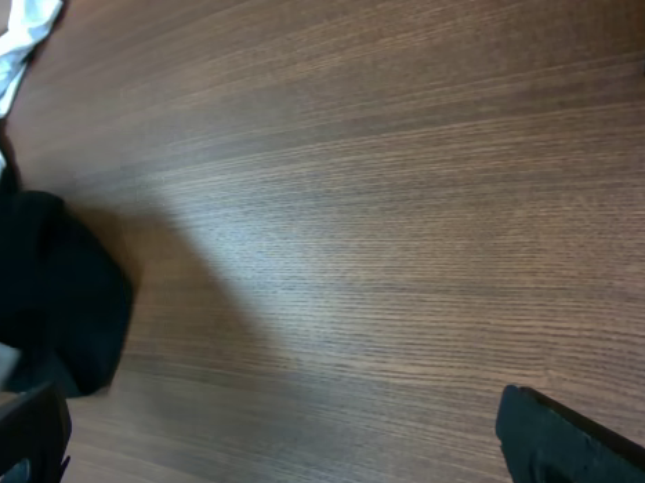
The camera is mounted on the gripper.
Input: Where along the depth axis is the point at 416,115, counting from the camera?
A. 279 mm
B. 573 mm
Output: A
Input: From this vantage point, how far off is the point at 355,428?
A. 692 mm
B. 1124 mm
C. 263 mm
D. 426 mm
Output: C
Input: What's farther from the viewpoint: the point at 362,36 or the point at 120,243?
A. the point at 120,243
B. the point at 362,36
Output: A
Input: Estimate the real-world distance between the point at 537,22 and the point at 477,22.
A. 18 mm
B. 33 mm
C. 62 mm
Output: B
